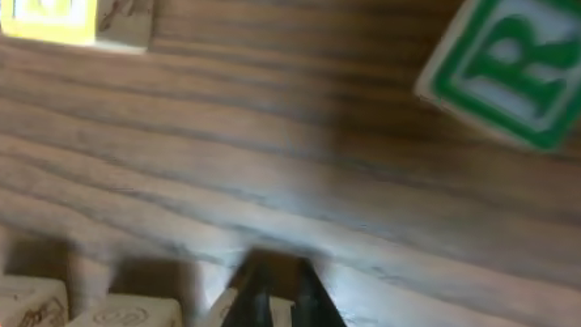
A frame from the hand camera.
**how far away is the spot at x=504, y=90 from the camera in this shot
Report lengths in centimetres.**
9.2 cm

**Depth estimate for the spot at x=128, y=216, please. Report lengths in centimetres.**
14.6 cm

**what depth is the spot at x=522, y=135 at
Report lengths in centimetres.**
9.3 cm

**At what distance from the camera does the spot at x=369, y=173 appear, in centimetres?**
13.0 cm

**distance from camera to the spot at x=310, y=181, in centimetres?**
13.3 cm

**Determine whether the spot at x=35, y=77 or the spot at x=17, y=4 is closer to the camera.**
The spot at x=17, y=4

